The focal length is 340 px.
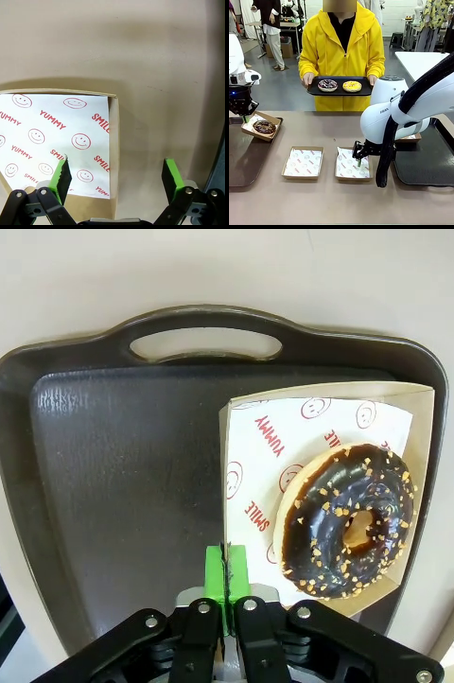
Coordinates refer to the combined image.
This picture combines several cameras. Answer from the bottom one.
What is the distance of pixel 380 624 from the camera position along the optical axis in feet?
0.780

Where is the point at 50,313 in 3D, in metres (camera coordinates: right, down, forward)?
(-0.117, -0.094, 0.192)

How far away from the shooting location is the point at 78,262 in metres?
0.181

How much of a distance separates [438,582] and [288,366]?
23.4 centimetres

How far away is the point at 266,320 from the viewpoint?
161 millimetres

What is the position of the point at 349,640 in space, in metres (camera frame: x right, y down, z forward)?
(0.034, 0.052, 0.082)

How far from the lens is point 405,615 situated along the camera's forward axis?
0.267m

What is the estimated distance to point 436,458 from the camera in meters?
0.177

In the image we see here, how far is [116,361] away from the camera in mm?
194

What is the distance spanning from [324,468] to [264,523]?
41 millimetres

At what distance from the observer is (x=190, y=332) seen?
0.191 m

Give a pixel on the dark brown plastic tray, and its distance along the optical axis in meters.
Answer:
[120,513], 0.236 meters

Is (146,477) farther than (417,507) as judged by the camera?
Yes

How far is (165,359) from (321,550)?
0.137m

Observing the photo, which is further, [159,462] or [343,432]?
[159,462]

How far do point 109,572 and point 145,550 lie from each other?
0.042 metres

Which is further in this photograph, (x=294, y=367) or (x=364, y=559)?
(x=294, y=367)

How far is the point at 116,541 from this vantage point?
0.244 m
